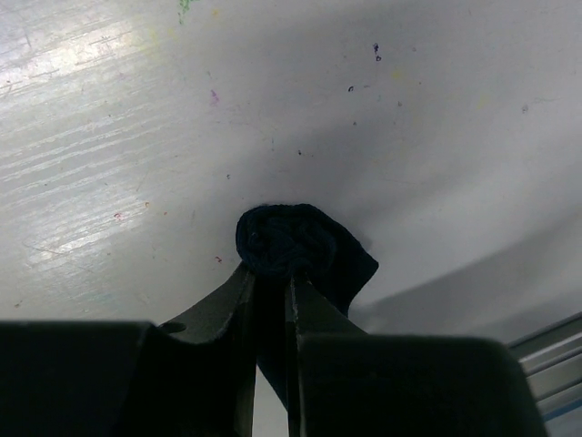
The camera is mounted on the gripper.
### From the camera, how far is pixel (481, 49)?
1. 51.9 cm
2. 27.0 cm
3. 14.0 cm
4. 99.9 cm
3

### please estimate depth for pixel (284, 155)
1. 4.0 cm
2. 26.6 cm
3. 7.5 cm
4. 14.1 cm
4

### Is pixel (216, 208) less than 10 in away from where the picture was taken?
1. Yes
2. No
1

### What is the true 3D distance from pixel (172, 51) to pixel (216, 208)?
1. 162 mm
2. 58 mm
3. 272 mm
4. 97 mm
2

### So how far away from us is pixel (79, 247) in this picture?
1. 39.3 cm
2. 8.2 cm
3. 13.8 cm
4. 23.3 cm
3

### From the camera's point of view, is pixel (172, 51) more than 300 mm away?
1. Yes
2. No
2

